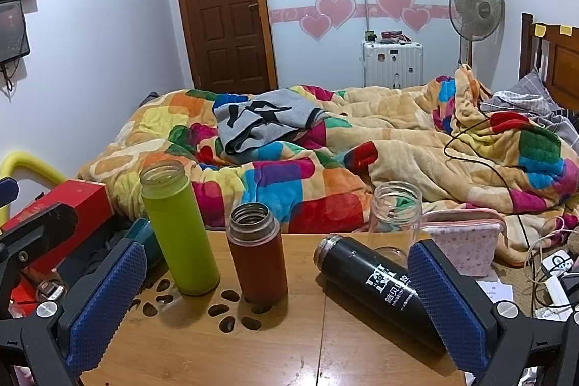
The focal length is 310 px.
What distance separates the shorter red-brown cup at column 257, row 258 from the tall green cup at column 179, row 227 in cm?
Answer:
9.6
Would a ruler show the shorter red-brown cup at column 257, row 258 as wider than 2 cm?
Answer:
Yep.
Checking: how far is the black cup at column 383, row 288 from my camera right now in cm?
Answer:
30.0
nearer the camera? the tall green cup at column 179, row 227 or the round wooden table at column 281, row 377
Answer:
round wooden table
